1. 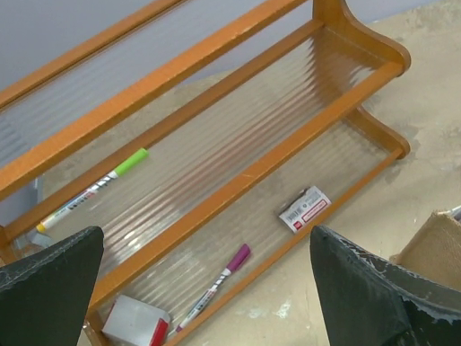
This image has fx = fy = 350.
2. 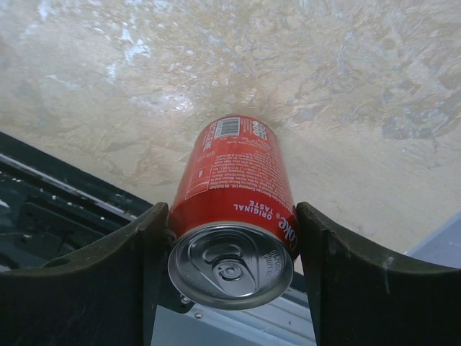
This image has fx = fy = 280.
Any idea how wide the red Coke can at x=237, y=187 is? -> roughly 0.057 m
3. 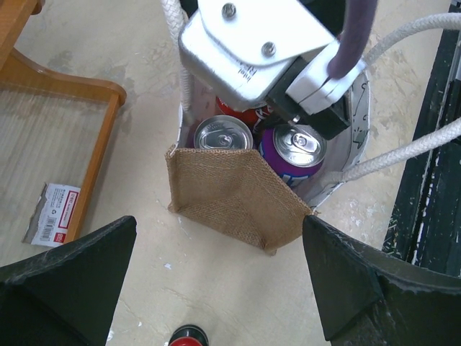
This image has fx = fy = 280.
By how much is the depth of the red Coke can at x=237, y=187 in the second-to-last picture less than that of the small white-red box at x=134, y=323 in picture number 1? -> 0.310 m
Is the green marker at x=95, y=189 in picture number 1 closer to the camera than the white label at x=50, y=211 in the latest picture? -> no
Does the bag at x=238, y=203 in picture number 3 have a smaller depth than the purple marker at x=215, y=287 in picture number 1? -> yes
